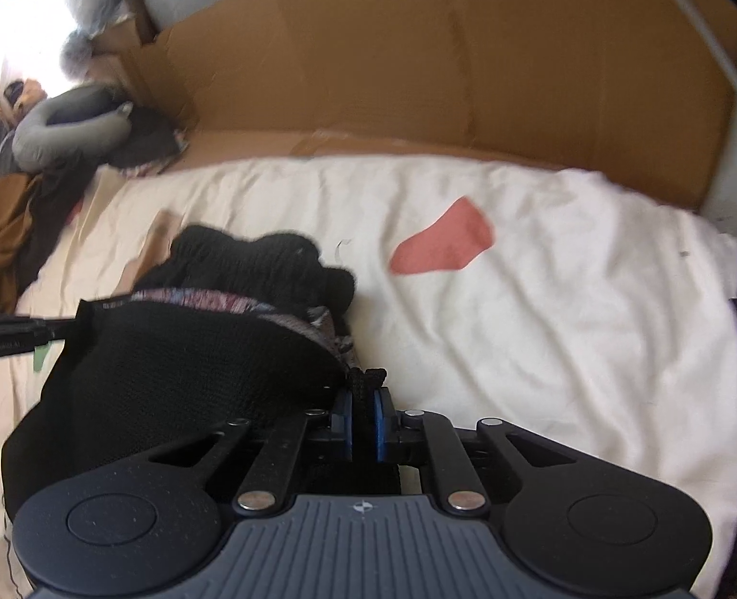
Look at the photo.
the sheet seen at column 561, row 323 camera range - 0.18 m
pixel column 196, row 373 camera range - 0.13 m
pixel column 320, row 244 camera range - 0.26 m
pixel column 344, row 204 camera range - 0.28 m
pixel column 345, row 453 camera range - 0.09 m
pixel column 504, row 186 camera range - 0.25 m
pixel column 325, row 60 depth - 0.33 m
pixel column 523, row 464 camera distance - 0.07 m
